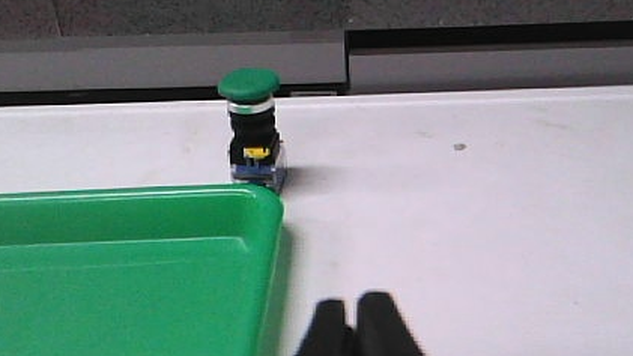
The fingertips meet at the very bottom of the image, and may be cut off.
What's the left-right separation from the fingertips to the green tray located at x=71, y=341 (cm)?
Probably 14.2 cm to the left.
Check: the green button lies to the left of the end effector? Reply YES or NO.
YES
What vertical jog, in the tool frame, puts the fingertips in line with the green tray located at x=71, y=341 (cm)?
Move the gripper 14.8 cm down.
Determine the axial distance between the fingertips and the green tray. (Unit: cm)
About 21.5 cm, forward only.
